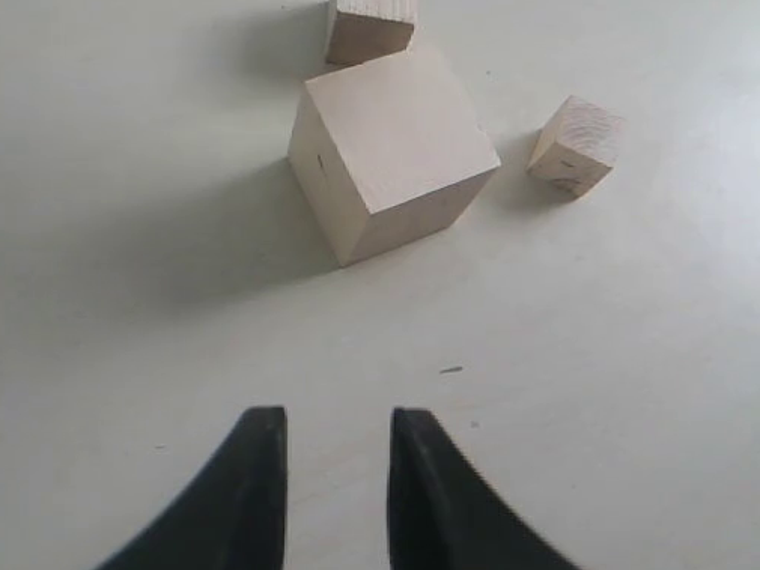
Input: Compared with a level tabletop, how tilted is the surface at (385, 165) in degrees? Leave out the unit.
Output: 1
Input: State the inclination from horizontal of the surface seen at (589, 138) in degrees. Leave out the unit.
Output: 1
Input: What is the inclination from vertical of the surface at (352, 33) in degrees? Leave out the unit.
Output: 0
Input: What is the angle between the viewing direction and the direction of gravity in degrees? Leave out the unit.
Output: 24
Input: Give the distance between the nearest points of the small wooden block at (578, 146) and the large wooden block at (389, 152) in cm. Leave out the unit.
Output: 6.6
